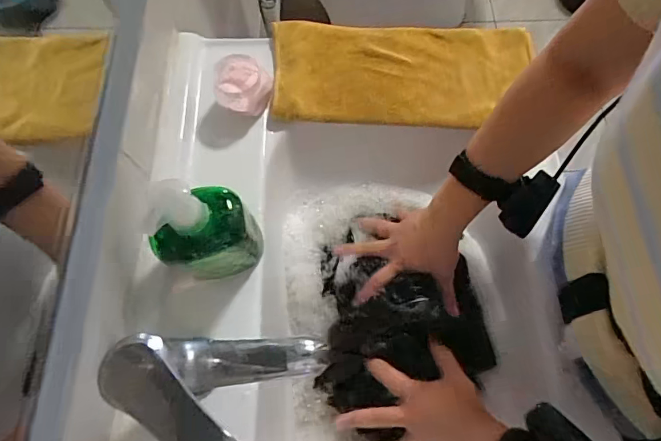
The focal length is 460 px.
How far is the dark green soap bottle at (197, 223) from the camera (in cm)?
41.7
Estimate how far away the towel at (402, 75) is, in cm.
59.8
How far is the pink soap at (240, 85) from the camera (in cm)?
55.5
